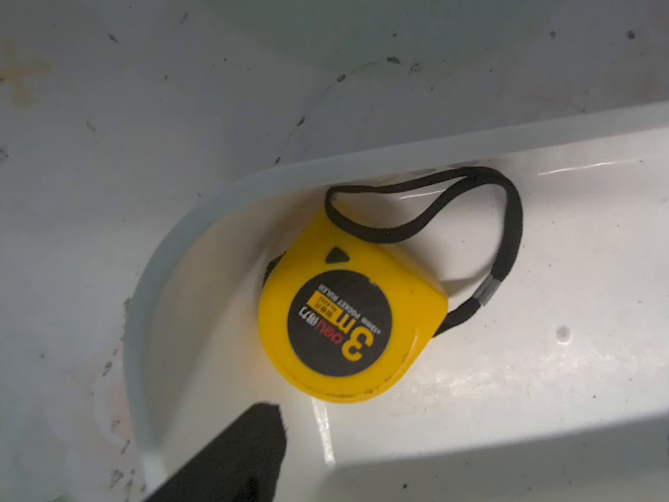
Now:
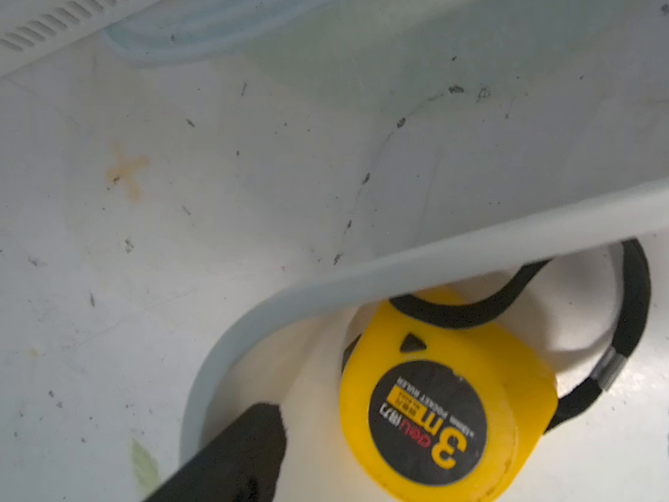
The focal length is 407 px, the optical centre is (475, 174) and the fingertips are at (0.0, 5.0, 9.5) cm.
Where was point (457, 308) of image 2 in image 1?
[377, 230]
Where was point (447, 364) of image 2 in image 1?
[365, 274]
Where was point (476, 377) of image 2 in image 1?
[388, 285]
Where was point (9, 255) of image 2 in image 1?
out of view
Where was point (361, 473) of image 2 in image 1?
[272, 370]
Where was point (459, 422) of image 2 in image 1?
[369, 322]
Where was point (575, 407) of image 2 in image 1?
[459, 317]
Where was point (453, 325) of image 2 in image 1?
[375, 240]
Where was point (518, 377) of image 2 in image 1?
[421, 288]
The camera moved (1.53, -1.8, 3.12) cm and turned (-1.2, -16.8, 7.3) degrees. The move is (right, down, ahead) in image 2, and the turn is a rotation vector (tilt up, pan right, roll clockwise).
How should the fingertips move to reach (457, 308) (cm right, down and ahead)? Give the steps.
Same point in image 1: (377, 230)
Lens distortion: small
With the camera's turn undone = (377, 230) rotated by (1.2, 16.8, -7.3) degrees = (505, 224)
Parallax in y = 224 - 308 = -84 px
Pixels from centre = 224 - 174 = 50 px
Depth = (focal length * move down - pixels from centre * move ahead) / parallax = (407 * (-1.8) - 50 * 3.12) / (-84) = (-732.6 - 156) / (-84) = -888.6 / (-84) = 10.6 cm
Right of the camera ~ -0.5 cm
Down from the camera ~ 3.2 cm
From the fingertips = (right, down, depth) - fingertips = (-0.5, 3.2, 10.6) - (0.0, 5.0, 9.5) = (-0.5, -1.8, 1.1) cm
Is that point where the fingertips would close? no
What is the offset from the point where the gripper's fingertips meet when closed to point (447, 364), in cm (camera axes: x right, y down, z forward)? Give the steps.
Same point in image 1: (365, 274)
Lens distortion: small
With the camera's turn undone = (365, 274) rotated by (1.2, 16.8, -7.3) degrees = (499, 267)
Parallax in y = 267 - 364 = -97 px
Pixels from centre = 267 - 174 = 93 px
Depth = (focal length * move down - pixels from centre * move ahead) / parallax = (407 * (-1.8) - 93 * 3.12) / (-97) = (-732.6 - 290.16) / (-97) = -1022.76 / (-97) = 10.5 cm
Right of the camera ~ -0.7 cm
Down from the camera ~ 4.5 cm
From the fingertips = (right, down, depth) - fingertips = (-0.7, 4.5, 10.5) - (0.0, 5.0, 9.5) = (-0.7, -0.5, 1.0) cm
Is that point where the fingertips would close? maybe
